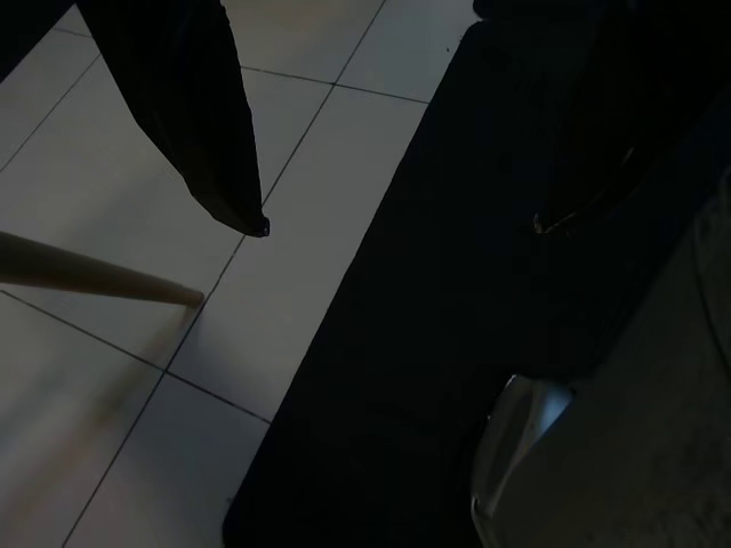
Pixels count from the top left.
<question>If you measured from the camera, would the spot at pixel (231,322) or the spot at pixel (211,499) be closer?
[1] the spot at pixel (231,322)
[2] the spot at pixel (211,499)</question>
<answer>2</answer>
